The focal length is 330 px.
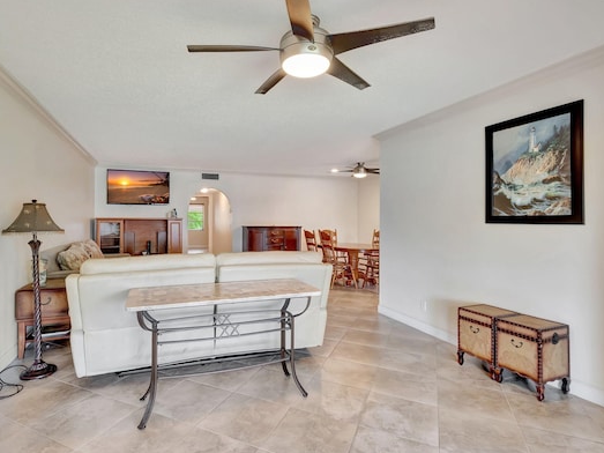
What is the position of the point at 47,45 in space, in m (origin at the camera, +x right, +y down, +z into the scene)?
(-1.68, -1.19, 2.05)

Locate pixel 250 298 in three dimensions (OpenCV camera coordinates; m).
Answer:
(-0.35, 0.47, 2.17)

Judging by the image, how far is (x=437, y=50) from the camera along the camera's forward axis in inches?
91.2

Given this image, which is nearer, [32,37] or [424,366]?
[32,37]

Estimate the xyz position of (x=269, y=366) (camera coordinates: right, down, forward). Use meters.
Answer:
(-0.29, 1.22, 2.89)

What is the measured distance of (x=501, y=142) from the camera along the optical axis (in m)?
3.09

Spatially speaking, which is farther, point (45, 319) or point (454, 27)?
point (45, 319)

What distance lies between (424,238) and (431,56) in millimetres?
2125

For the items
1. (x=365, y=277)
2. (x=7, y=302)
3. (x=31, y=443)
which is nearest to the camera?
(x=31, y=443)

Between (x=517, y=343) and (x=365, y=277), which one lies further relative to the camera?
(x=365, y=277)

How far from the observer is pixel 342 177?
879 centimetres

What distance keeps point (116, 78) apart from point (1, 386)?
2.51 metres

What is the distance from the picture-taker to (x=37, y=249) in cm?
257

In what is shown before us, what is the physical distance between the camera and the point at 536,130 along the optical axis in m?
2.82

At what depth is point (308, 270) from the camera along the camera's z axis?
297cm

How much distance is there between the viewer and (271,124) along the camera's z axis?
3998 millimetres

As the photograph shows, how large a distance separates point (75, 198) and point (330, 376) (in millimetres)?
4781

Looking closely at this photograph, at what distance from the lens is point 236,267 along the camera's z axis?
2.73 metres

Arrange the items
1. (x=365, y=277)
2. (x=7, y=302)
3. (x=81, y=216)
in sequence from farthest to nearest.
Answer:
1. (x=365, y=277)
2. (x=81, y=216)
3. (x=7, y=302)

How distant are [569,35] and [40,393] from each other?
4294 millimetres

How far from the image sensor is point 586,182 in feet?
8.31

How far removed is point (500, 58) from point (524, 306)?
198 centimetres

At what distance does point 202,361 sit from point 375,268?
4668 mm
